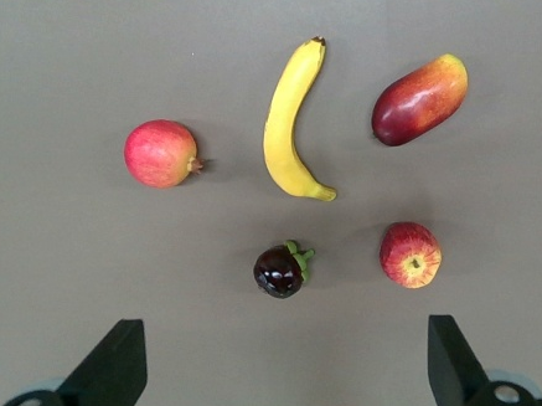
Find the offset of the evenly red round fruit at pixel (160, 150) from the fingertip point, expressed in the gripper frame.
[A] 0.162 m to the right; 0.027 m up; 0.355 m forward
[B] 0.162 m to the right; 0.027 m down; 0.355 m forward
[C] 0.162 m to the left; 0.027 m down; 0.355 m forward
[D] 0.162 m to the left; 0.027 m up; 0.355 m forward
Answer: [D]
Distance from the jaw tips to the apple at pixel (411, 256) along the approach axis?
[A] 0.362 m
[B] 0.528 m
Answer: [A]
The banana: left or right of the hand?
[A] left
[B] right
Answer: [A]
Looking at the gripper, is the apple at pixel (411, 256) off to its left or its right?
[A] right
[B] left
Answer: [A]
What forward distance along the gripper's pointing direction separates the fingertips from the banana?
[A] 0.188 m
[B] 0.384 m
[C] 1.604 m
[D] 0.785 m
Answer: [B]
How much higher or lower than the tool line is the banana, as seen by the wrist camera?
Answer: 0.003 m up.
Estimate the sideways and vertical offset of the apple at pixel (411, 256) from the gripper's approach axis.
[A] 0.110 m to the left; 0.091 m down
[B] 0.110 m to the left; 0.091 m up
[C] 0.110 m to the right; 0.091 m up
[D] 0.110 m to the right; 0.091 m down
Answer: [D]
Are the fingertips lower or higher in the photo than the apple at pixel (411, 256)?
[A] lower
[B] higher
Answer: [A]
